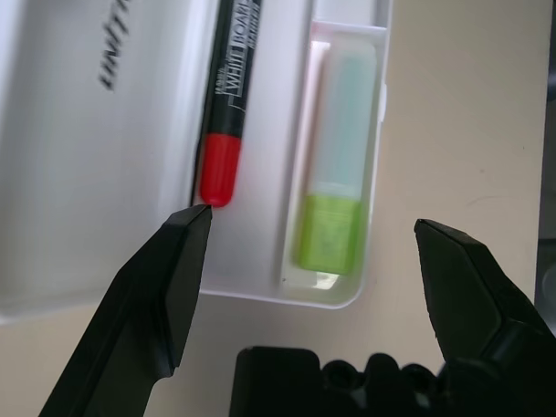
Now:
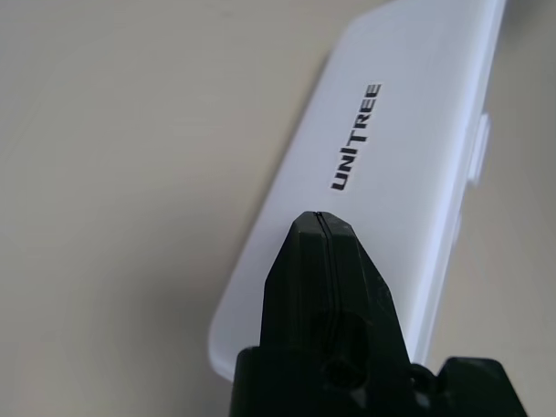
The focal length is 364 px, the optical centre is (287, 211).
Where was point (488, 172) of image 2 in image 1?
[400, 38]
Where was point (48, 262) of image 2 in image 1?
out of view
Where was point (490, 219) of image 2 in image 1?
[407, 89]
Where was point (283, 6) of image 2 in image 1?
out of view
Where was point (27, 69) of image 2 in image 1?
out of view
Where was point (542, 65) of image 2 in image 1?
out of view
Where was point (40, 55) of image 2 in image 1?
out of view
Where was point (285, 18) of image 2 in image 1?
out of view
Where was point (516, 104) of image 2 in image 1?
out of view
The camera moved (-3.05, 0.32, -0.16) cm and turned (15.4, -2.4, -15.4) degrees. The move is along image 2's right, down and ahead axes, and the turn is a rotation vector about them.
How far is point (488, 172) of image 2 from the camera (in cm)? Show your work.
In image 1: (400, 38)
Lens distortion: small
With the camera's turn undone = (400, 38) rotated by (-15.4, 2.4, 15.4) degrees = (435, 179)
Disparity in x = 435 - 488 = -53 px
Pixels from centre = 435 - 287 = 148 px
Depth = (focal length * move right - pixels from centre * move ahead) / disparity = (364 * (-3.05) - 148 * (-0.16)) / (-53) = (-1110.2 - (-23.68)) / (-53) = -1086.52 / (-53) = 20.5 cm
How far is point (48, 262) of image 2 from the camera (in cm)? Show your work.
In image 1: out of view, so can't triangulate
Depth ≈ 17.2 cm
